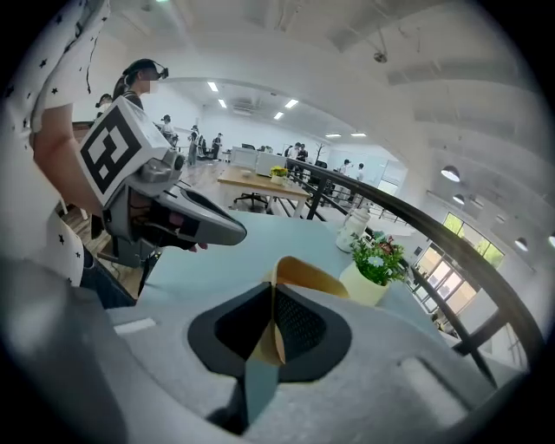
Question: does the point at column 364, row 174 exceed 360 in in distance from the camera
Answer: No

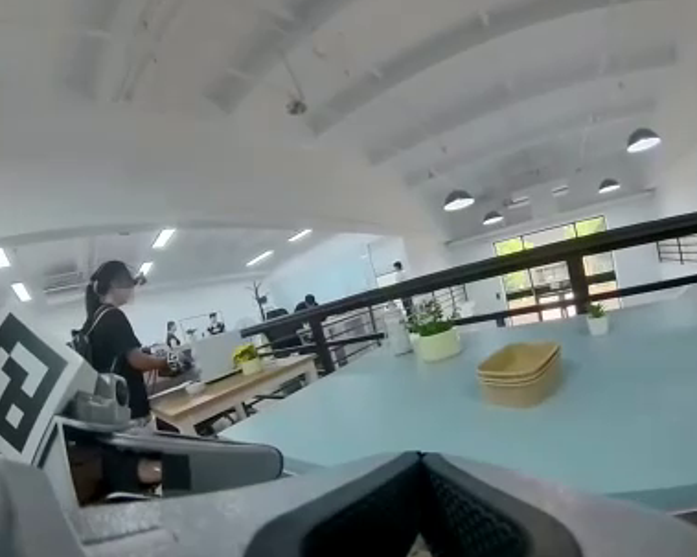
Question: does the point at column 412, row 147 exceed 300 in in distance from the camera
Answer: No

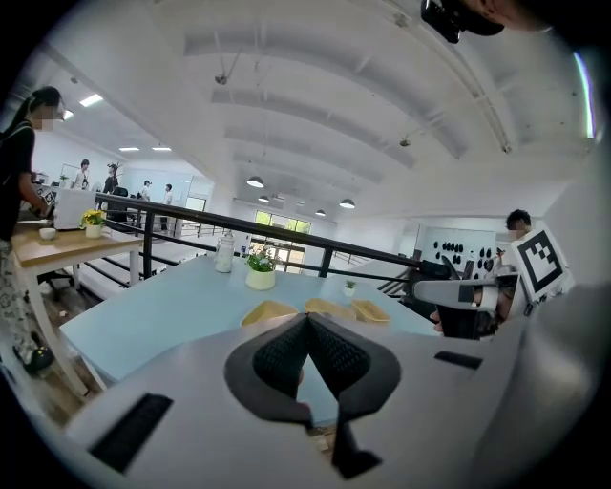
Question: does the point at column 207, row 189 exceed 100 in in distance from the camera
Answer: Yes

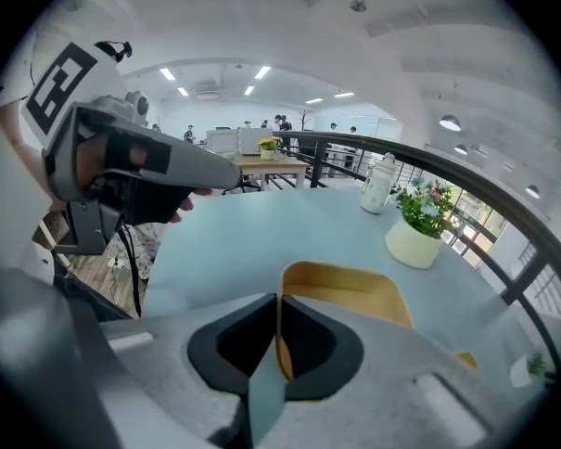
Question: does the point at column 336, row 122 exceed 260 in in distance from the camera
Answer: No

